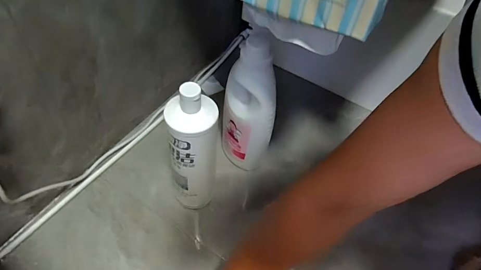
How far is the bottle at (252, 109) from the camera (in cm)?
55.1
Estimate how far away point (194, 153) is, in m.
0.45
